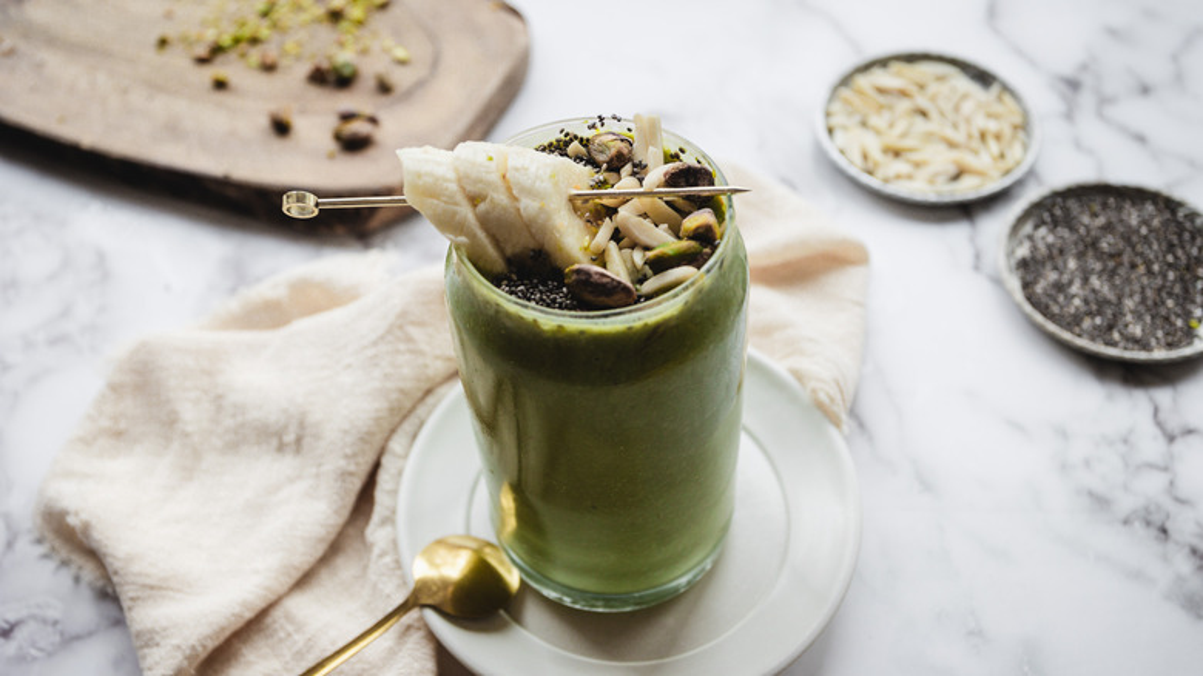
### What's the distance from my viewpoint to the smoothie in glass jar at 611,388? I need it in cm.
Roughly 35.0 cm.

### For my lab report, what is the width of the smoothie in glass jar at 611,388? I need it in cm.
Roughly 6.9 cm.

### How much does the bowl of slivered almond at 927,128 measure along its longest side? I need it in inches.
Roughly 3.5 in.

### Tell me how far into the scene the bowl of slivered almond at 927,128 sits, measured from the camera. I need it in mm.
Roughly 597 mm.

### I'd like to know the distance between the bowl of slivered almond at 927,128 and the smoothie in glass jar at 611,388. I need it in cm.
Roughly 29.4 cm.

